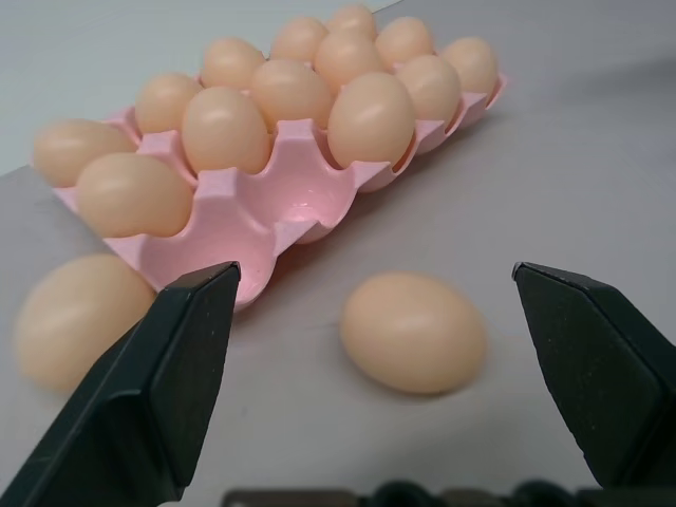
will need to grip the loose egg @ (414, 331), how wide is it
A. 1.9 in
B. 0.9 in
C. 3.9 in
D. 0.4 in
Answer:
A
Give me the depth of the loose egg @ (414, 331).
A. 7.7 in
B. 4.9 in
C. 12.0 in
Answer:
B
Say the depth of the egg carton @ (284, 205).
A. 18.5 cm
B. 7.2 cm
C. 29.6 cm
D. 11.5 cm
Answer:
A
